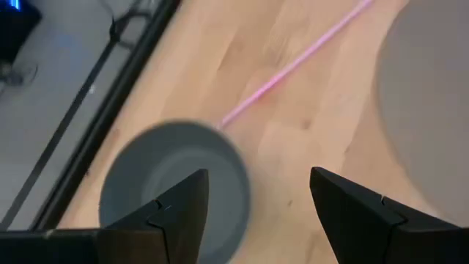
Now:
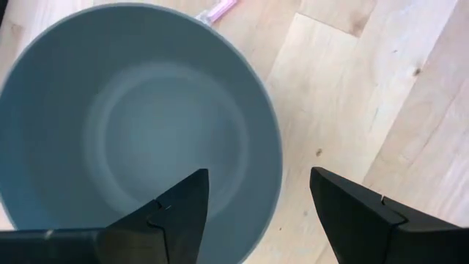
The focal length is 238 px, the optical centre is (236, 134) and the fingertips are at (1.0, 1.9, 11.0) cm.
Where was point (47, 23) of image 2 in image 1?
[133, 131]
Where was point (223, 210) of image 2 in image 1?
[217, 251]
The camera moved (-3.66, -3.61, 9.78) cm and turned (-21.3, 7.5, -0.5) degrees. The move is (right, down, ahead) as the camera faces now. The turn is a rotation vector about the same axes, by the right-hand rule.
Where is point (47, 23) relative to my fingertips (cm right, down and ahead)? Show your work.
Match in image 1: (133, 131)
Lens distortion: small
Without the rotation = (133, 131) rotated by (21.3, -7.5, 0.5) degrees = (83, 33)
Parallax in x = 83 - 47 = 36 px
Pixels from centre = 83 - 236 = -153 px
Depth = (focal length * move right - pixels from centre * move ahead) / parallax = (238 * (-3.66) - (-153) * 9.78) / 36 = (-871.08 - (-1496.34)) / 36 = 625.26 / 36 = 17.4 cm
Right of the camera ≈ -14.0 cm
Down from the camera ≈ -8.3 cm
From the fingertips = (right, down, depth) - fingertips = (-14.0, -8.3, 17.4) - (1.0, 1.9, 11.0) = (-15.0, -10.2, 6.4) cm
Between the fingers? no
